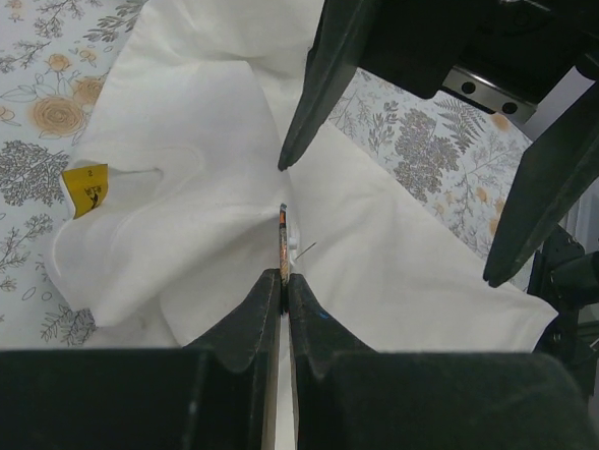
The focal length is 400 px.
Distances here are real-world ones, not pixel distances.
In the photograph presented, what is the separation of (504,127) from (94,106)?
598mm

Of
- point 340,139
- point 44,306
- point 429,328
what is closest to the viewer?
point 44,306

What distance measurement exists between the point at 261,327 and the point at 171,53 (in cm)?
36.3

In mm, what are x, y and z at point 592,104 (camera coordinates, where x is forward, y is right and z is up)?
(133, 96, 40)

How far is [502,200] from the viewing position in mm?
572

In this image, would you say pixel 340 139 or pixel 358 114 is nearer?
pixel 340 139

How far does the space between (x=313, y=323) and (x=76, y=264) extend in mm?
214

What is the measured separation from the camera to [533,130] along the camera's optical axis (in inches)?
27.25

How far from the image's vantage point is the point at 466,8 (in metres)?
0.15

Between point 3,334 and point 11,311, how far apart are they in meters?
0.02

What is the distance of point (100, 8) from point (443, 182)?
1.453 ft

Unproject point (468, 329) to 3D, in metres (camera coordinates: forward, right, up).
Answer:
(0.445, 0.188, -0.116)

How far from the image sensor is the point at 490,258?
0.14m

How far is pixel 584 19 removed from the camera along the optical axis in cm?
14.1

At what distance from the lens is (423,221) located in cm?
47.7

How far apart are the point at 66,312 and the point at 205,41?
27.5 cm

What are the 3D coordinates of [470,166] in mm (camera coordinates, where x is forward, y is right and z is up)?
(569, 241, 82)

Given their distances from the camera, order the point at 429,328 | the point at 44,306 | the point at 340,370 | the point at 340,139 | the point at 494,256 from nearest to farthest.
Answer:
the point at 340,370
the point at 494,256
the point at 44,306
the point at 429,328
the point at 340,139

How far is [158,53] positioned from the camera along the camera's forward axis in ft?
1.23

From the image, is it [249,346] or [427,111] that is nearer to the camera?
[249,346]

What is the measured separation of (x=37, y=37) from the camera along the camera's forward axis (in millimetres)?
355

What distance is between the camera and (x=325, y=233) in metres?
0.41

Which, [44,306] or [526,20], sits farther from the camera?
[44,306]
